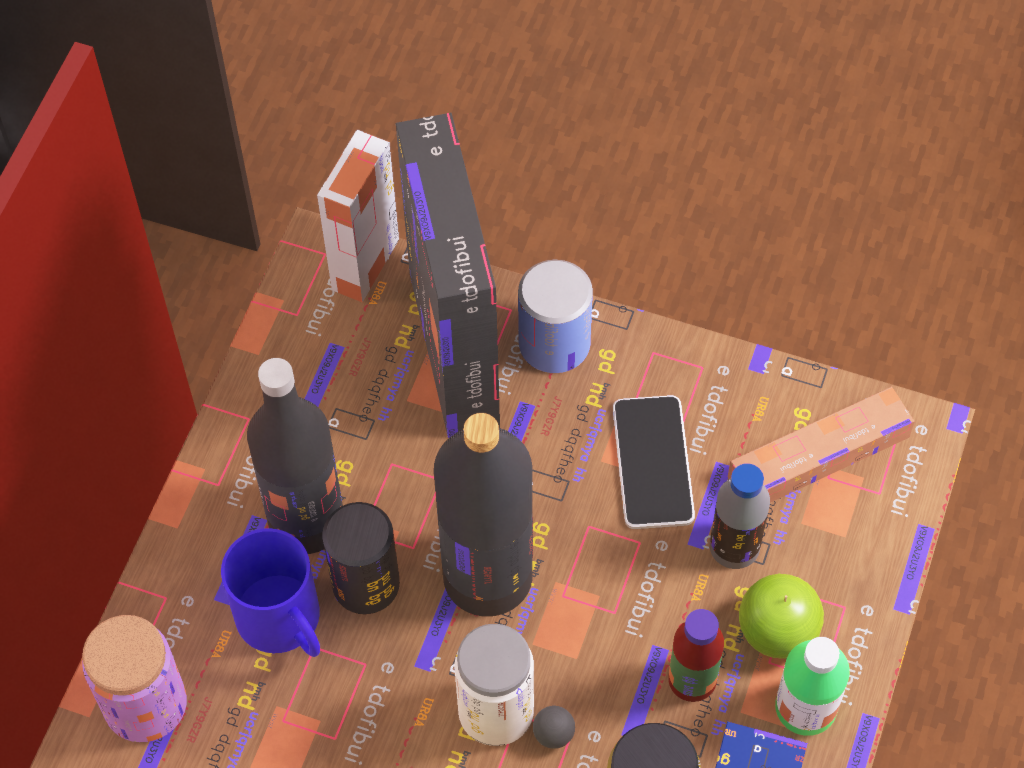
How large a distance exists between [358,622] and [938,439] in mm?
612

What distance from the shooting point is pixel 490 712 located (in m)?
2.02

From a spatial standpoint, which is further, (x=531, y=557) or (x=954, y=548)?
(x=954, y=548)

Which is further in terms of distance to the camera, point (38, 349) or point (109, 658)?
point (38, 349)

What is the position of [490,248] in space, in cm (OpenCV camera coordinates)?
(-3.3, -20.9, 344.8)

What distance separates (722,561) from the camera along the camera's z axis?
218.3cm

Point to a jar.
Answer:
[495, 684]

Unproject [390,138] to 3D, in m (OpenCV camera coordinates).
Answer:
(-0.193, -0.390, 3.548)

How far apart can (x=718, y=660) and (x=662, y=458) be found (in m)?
0.26

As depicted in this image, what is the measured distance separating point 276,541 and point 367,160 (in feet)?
1.27

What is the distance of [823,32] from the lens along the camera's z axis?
11.944ft

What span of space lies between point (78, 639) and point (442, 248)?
3.251 feet

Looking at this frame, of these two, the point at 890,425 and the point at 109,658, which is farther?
the point at 890,425

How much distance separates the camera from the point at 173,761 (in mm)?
2100

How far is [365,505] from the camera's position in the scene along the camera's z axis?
2.09 m

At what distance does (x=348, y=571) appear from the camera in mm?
2078

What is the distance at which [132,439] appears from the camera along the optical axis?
2.76 meters

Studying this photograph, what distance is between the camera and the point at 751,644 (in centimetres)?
211.7
